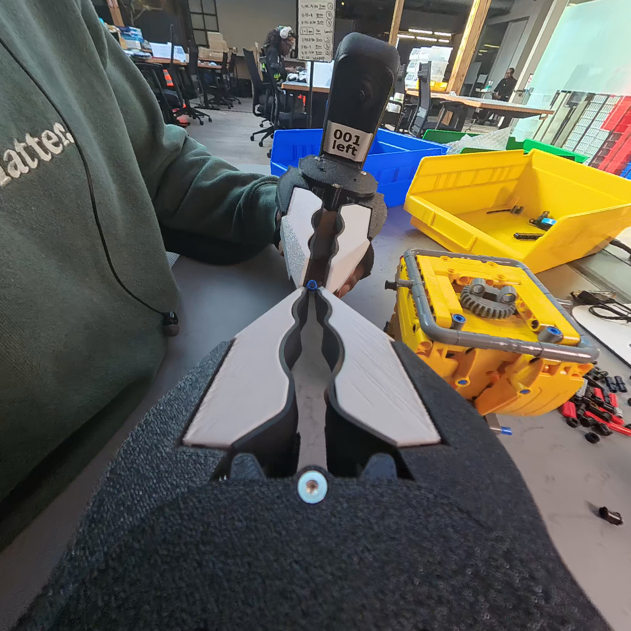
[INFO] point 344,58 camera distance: 6.9 in
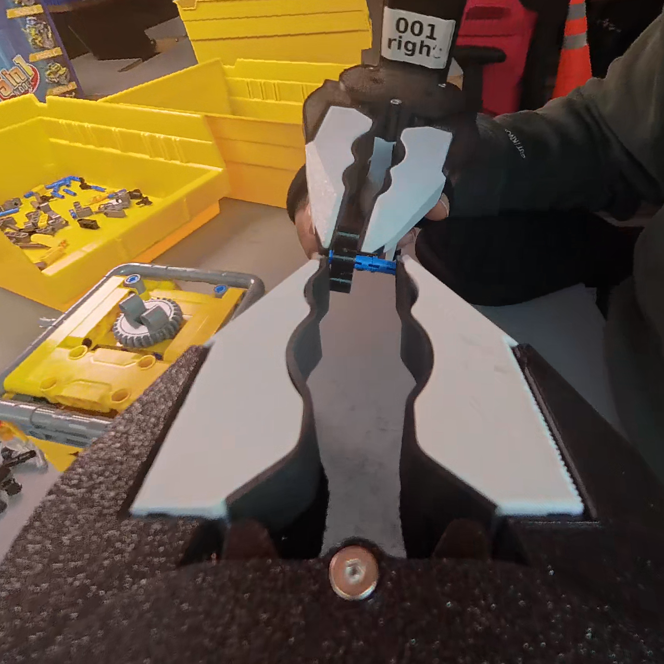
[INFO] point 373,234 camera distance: 6.3 in
